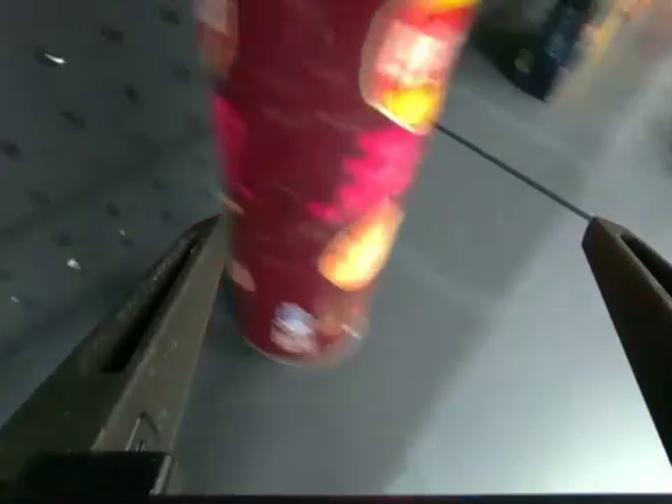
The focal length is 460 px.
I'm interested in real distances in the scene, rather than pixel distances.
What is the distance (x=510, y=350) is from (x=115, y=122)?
8.46 inches

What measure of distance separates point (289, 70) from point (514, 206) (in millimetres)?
245

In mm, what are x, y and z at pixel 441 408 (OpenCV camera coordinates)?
(51, 75, 215)

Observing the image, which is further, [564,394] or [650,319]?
[564,394]

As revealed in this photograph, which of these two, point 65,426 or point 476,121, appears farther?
point 476,121

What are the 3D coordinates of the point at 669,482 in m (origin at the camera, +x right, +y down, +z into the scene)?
(0.162, 0.112, 0.206)

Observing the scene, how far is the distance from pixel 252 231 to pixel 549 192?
0.251 m

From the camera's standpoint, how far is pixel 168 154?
221 mm

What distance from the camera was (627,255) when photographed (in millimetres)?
102

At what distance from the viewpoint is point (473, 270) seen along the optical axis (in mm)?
268

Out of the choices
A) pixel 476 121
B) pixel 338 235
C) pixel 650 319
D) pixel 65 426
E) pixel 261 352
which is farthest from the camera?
pixel 476 121

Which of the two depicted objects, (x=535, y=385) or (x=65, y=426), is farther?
(x=535, y=385)

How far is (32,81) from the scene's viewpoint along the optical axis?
6.19 inches

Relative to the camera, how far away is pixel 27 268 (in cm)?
19.7

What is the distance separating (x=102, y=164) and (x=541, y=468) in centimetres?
23.4

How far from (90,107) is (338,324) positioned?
0.417ft

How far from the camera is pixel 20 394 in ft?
0.654

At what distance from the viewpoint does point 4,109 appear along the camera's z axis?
0.512 feet

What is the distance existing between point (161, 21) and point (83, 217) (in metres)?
0.088

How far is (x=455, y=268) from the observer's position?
0.878ft

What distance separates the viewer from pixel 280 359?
218mm

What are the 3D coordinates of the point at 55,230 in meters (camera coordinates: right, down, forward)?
(-0.116, -0.009, 0.197)

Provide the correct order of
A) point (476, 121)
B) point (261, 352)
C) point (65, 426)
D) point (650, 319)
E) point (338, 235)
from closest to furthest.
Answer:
point (65, 426)
point (650, 319)
point (338, 235)
point (261, 352)
point (476, 121)
